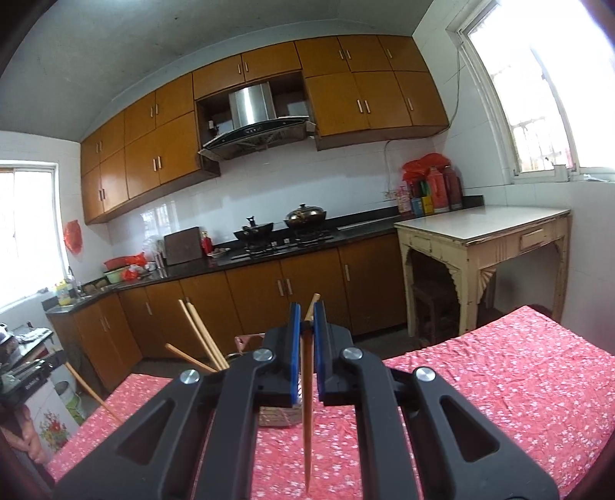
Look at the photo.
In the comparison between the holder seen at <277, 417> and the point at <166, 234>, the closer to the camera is the holder seen at <277, 417>.
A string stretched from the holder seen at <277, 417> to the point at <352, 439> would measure fourteen centimetres.
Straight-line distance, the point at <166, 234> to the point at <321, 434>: two hundred twenty-eight centimetres.
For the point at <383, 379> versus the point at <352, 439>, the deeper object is the point at <352, 439>.
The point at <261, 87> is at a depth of one hundred fifty-two centimetres.
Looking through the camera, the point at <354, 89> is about one hundred forty-six centimetres away.
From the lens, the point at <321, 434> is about thirty-one centimetres away.
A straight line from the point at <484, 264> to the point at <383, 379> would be eighty-three centimetres long.
